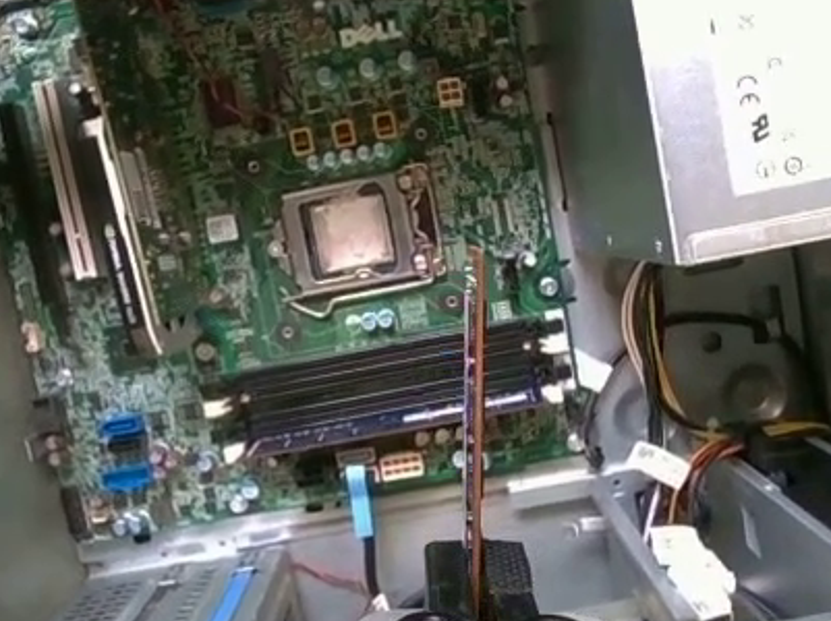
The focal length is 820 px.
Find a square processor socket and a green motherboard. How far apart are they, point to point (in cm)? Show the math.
Square processor socket: at (361, 230), depth ≈ 35.9 cm
Green motherboard: at (316, 145), depth ≈ 36.0 cm
Gap in the image plane ≈ 4.2 cm
Depth gap = 36.0 - 35.9 = 0.1 cm
Total distance = √(gap in the image plane² + depth gap²) = √(4.2² + 0.1²) = 4.2 cm
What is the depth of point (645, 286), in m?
0.36
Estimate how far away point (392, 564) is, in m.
0.40
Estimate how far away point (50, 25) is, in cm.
35.7
